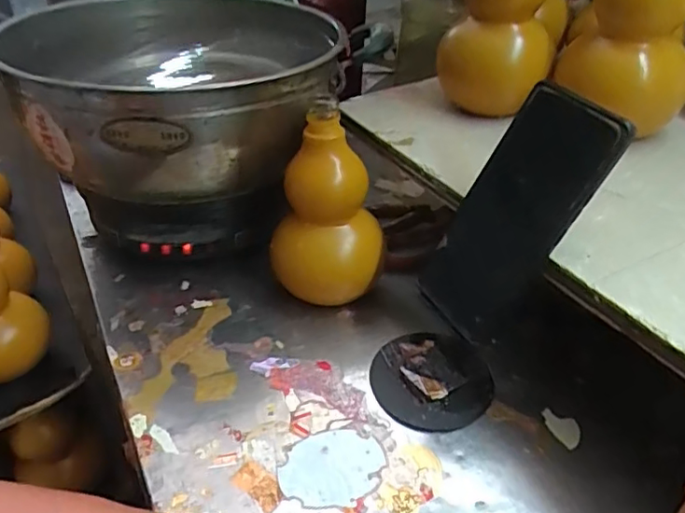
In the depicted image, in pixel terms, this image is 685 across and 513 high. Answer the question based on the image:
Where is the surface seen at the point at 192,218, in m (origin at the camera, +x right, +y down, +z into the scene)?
(-0.134, -0.034, 0.529)

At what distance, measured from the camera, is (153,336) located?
0.492m

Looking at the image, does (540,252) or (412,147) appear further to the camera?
(412,147)

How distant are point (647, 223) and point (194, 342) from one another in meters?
0.349

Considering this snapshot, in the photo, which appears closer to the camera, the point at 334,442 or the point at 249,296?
the point at 334,442

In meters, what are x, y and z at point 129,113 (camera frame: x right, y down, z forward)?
(-0.151, -0.101, 0.416)

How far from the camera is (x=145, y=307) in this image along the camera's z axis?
0.522m

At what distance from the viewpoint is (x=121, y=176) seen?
1.533 feet

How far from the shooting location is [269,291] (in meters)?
0.542

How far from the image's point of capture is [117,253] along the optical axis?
567 mm

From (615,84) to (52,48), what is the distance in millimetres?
557

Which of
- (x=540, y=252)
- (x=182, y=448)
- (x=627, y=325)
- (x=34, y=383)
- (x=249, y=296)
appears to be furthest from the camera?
(x=34, y=383)

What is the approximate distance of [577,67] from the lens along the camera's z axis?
47.4 centimetres

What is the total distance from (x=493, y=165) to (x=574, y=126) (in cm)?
6.0

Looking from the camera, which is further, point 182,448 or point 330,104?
point 330,104

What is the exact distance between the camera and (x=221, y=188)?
0.495 m

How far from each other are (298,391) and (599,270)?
22.7 cm

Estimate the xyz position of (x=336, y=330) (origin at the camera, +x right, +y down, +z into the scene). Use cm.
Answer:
(-0.5, 6.2, 49.4)

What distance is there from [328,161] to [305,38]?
240 mm

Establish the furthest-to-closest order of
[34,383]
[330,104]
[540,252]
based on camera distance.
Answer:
1. [34,383]
2. [330,104]
3. [540,252]

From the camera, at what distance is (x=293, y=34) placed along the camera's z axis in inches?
24.74

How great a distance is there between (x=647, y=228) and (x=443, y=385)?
0.177 metres

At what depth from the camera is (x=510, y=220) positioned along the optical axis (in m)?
0.377
